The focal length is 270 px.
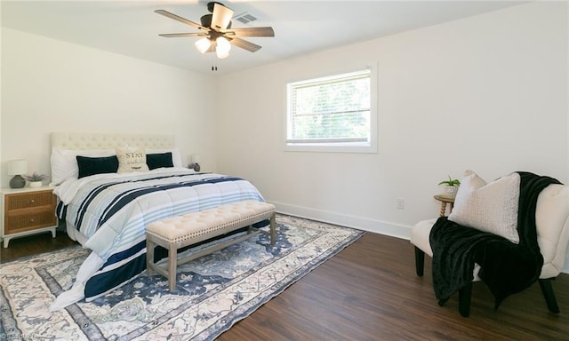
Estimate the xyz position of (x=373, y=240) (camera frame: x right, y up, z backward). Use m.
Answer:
(1.09, -0.85, -3.34)

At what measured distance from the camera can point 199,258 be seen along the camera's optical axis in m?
2.72

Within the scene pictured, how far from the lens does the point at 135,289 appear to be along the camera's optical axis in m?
2.13

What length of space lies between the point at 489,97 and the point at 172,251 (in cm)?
335

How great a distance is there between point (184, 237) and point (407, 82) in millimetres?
3006

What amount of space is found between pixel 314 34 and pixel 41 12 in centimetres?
292

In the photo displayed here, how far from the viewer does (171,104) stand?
15.9ft

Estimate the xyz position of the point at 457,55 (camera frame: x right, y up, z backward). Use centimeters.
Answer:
(188, 125, -297)

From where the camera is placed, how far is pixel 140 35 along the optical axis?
3.42m

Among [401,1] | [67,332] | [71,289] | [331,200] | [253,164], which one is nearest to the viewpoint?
[67,332]

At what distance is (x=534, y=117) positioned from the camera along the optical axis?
262cm

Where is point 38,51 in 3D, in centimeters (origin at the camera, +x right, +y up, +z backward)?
(-307, 148, -342)

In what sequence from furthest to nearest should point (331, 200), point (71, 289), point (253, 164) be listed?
1. point (253, 164)
2. point (331, 200)
3. point (71, 289)

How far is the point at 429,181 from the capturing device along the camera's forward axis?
3.22m

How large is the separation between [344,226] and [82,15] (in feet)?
13.0

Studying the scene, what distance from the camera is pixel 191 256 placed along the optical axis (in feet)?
7.63

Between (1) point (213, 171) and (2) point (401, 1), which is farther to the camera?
(1) point (213, 171)

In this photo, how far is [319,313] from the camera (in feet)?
6.26

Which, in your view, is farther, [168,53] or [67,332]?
[168,53]

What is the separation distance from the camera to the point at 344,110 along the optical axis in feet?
12.8

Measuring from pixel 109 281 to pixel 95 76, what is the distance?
10.4 feet

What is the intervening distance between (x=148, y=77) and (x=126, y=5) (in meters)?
1.96

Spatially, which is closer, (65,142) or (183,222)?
(183,222)
